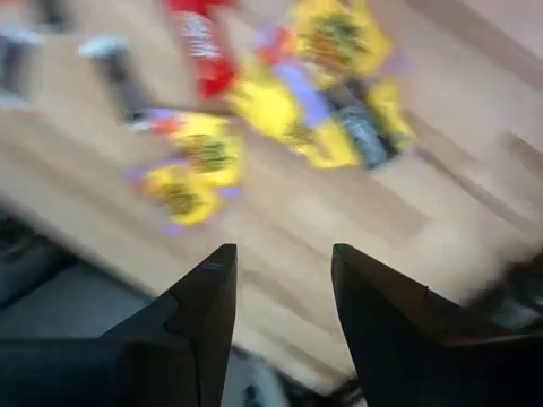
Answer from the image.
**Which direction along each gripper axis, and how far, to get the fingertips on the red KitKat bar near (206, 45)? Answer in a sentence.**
It's 0.050 m to the left, 0.068 m up and 0.200 m forward in the gripper's frame.

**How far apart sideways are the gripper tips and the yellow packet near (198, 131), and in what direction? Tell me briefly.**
Approximately 0.061 m to the left.

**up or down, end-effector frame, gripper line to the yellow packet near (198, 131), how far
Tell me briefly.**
Target offset 0.002 m up.

